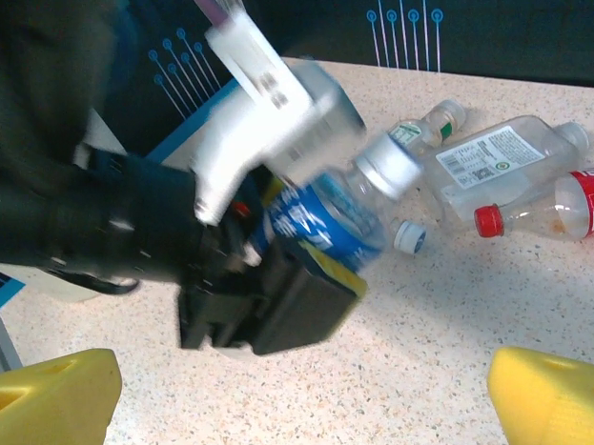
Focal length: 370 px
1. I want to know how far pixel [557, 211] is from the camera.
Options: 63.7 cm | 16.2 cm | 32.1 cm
32.1 cm
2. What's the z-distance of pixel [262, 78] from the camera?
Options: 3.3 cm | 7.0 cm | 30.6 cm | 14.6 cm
14.6 cm
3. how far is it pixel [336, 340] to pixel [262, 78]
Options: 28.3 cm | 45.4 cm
28.3 cm
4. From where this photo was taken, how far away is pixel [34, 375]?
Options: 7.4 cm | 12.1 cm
7.4 cm
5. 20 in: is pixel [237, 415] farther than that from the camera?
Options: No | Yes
No
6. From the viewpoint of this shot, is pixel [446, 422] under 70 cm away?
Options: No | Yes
Yes
